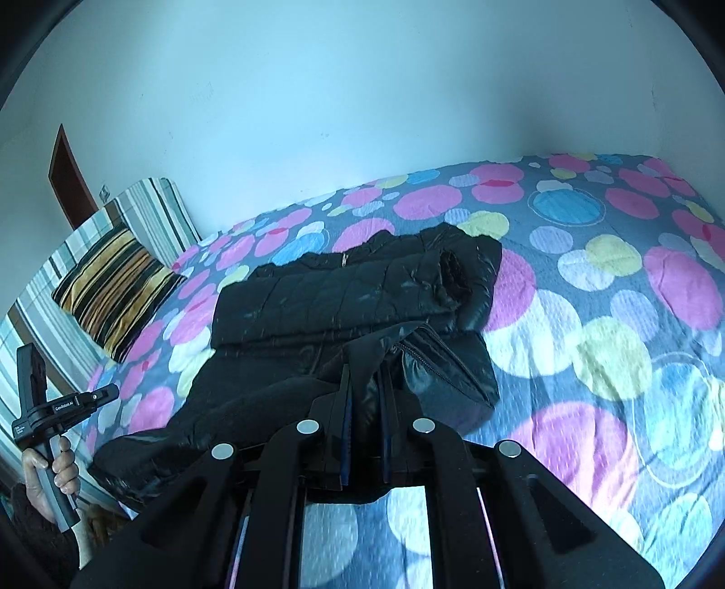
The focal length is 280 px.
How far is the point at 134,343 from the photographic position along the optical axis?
63.4 centimetres

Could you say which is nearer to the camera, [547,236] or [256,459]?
[256,459]

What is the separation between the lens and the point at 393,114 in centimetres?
65.3

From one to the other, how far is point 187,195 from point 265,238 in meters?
0.64

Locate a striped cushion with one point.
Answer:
[118,291]

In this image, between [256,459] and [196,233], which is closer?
[256,459]

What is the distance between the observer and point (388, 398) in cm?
9.2

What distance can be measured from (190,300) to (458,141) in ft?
2.91

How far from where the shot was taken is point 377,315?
314 millimetres

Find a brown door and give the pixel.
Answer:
(68, 177)

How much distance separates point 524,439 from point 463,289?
0.17 metres

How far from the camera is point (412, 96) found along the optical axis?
604 mm

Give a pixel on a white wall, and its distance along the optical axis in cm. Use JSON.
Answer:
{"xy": [363, 113], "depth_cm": 67.0}

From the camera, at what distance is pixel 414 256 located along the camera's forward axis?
36.7 centimetres

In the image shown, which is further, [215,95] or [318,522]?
[215,95]

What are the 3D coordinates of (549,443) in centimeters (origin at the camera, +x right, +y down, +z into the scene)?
(15.1, 11.6, 17.1)

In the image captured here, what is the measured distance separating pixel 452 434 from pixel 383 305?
0.25 m

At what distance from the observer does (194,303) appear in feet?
2.12

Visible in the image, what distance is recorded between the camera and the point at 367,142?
0.73 metres

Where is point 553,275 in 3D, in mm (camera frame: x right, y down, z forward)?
(249, -37, 308)
